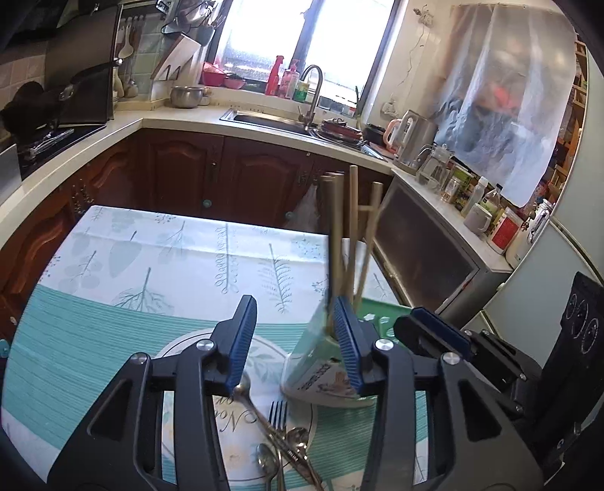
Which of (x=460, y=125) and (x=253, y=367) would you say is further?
(x=460, y=125)

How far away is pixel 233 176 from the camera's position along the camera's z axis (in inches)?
31.62

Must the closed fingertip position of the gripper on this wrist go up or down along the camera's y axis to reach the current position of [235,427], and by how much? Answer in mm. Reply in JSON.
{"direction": "down", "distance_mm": 141}

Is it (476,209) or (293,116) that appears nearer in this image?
(476,209)

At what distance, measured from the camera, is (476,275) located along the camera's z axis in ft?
1.906

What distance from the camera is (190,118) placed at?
67.3 cm

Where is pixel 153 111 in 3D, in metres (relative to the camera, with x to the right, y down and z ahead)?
(-0.586, -0.517, 0.687)

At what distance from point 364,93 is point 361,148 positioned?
702mm

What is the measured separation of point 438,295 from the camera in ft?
2.351

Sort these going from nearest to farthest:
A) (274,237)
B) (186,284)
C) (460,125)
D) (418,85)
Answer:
(186,284) < (274,237) < (460,125) < (418,85)

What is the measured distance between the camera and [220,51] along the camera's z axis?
1.009m

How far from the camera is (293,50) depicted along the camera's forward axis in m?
1.111

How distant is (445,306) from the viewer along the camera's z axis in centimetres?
67.3

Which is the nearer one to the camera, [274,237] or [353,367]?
[353,367]

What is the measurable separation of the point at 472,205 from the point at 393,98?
3.179ft

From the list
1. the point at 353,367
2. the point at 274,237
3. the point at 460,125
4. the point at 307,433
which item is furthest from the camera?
the point at 460,125

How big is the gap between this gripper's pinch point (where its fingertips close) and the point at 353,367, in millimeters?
62

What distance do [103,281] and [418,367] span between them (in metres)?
0.345

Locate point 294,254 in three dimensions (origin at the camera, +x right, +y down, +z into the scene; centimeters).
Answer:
(-0.8, 2.4, 40.0)

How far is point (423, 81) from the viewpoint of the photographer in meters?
1.228

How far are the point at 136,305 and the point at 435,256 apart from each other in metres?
0.873

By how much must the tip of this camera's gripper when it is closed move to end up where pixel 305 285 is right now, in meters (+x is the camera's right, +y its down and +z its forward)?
(0.010, 0.034, 0.216)

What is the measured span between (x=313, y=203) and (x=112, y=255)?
742 mm

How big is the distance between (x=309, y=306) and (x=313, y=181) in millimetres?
653

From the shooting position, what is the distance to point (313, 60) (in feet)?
3.897

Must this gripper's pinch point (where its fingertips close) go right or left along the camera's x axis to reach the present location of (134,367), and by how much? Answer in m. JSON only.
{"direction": "left", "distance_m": 0.057}

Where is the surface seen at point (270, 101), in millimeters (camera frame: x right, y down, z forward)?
(-163, -783, 1138)
